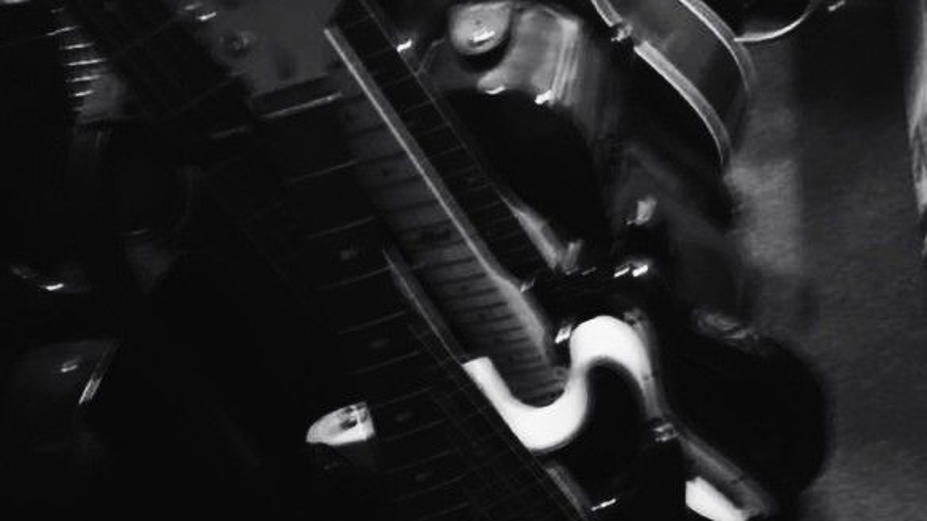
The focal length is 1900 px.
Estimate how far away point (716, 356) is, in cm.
163.0
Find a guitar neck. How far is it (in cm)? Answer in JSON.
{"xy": [416, 404], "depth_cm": 132.8}
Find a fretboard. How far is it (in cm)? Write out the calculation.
Pixel: (440, 218)
Endpoints: (335, 30), (548, 402)
Span in the image = √((548 − 335)² + (402 − 30)²) = 429 px
True span ≈ 33.1 cm
Distance = focal length × true span ÷ span in the image = 1900 × 33.1 ÷ 429 = 146.6 cm
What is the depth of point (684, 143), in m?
1.973
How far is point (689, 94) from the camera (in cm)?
193.1
